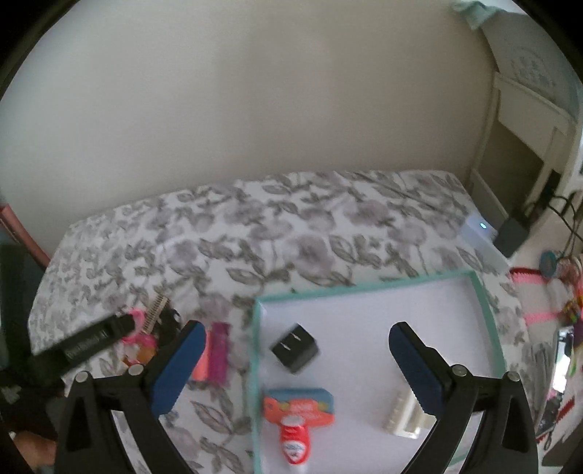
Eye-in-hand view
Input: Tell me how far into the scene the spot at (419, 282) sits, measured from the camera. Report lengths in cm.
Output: Its depth is about 25.0 centimeters.
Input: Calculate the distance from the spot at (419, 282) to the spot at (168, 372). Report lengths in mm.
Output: The distance is about 274 millimeters.
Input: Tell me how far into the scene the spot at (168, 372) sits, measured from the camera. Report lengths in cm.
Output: Estimated at 6.9 centimeters.
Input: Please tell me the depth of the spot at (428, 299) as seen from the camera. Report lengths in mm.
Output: Roughly 253 millimeters.
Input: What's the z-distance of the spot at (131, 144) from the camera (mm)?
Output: I'd say 393 millimeters.
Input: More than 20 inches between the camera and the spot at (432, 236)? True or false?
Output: false
